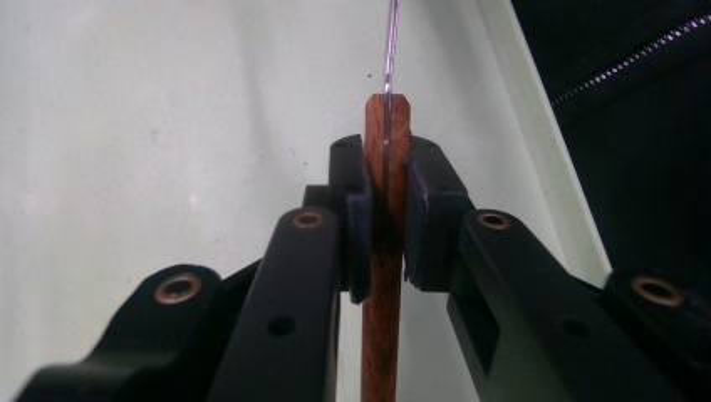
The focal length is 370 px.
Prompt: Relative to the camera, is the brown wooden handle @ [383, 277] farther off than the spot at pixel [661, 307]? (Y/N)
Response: Y

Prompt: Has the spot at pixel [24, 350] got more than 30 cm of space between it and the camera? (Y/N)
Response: N

